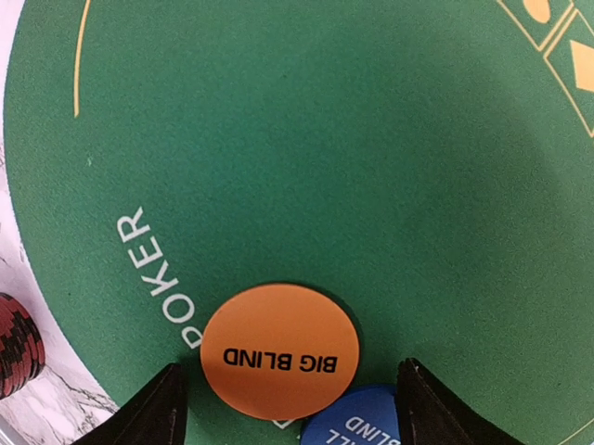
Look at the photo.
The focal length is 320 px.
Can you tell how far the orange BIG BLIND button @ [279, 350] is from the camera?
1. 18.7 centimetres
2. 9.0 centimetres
2
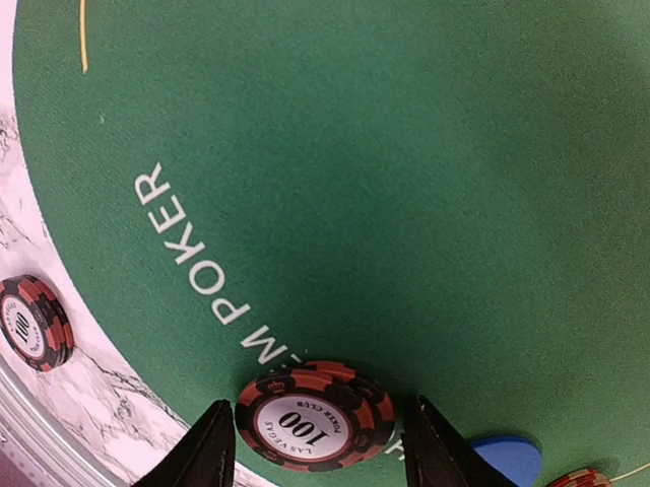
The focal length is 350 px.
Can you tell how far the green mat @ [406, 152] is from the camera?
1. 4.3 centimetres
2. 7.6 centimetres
2
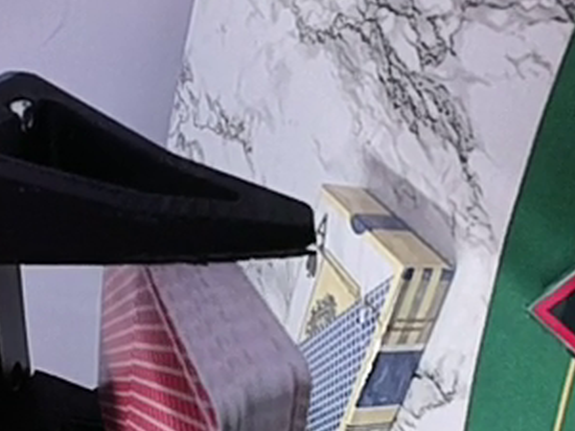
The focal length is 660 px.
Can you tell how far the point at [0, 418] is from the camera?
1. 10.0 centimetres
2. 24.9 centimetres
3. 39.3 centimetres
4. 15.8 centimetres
4
